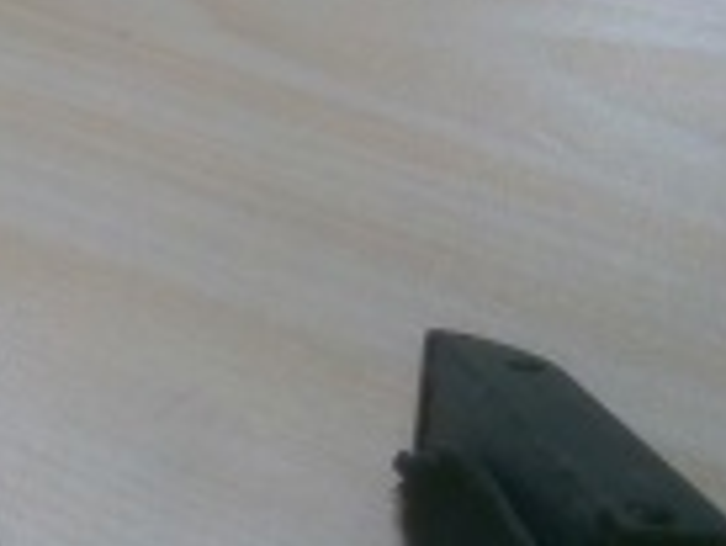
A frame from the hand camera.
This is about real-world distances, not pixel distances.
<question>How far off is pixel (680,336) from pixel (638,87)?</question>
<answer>Approximately 0.046 m</answer>
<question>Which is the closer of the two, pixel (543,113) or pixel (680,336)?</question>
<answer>Pixel (680,336)</answer>
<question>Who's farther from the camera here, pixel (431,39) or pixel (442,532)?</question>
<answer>Pixel (431,39)</answer>
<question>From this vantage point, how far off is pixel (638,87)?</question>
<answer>Approximately 0.194 m</answer>
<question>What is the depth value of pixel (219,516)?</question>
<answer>Approximately 0.149 m</answer>
